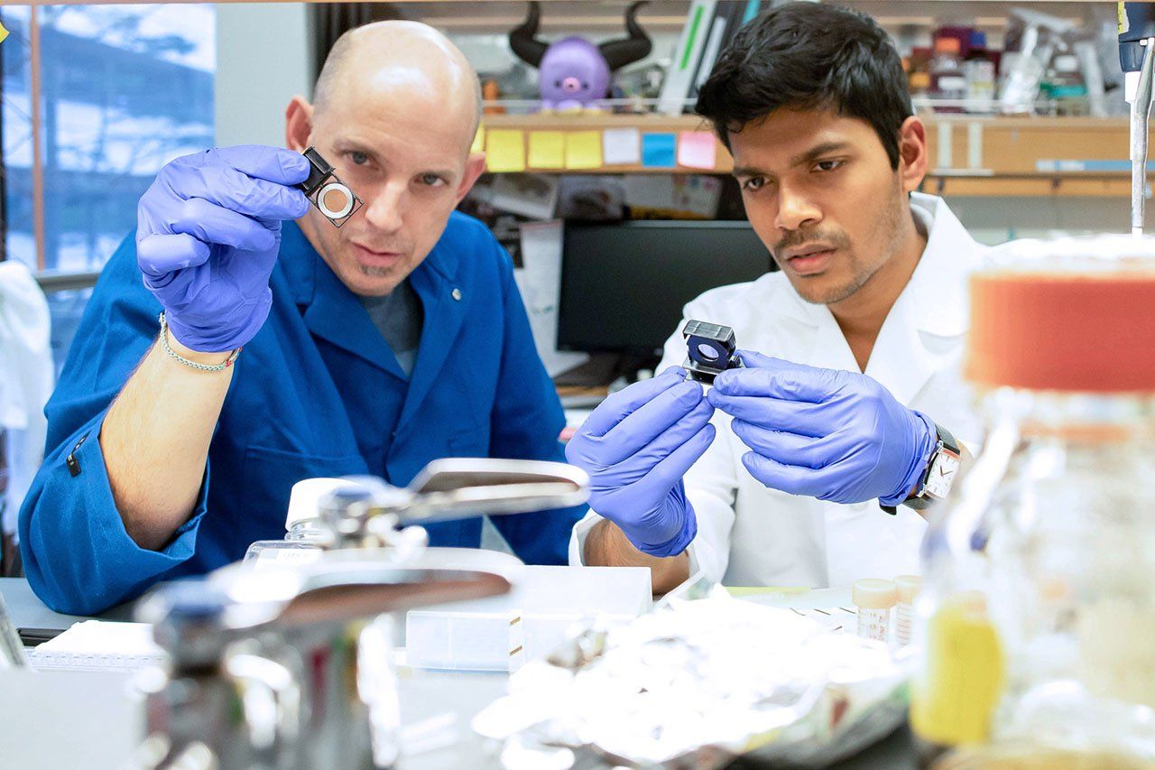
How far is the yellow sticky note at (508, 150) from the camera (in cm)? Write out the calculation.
Endpoints: (505, 128), (505, 172)
Physical size ≈ 11.9 cm
Size in the image = 172 - 128 = 44 px
Focal length ≈ 1010 px
Depth = focal length · physical size / size in the image = 1010 · 11.9 / 44 = 273.2 cm
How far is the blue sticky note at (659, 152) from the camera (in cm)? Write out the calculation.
Endpoints: (658, 132), (658, 168)
Physical size ≈ 9.6 cm
Size in the image = 168 - 132 = 36 px
Depth = focal length · physical size / size in the image = 1010 · 9.6 / 36 = 269.3 cm
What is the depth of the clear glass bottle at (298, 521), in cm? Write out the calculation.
Endpoints: (244, 561), (351, 482)
Physical size ≈ 10.8 cm
Size in the image = √((351 - 244)² + (561 - 482)²) = 133 px
Depth = focal length · physical size / size in the image = 1010 · 10.8 / 133 = 82.0 cm
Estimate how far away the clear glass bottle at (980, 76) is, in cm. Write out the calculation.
Endpoints: (980, 31), (980, 112)
Physical size ≈ 22.2 cm
Size in the image = 112 - 31 = 81 px
Depth = focal length · physical size / size in the image = 1010 · 22.2 / 81 = 276.8 cm
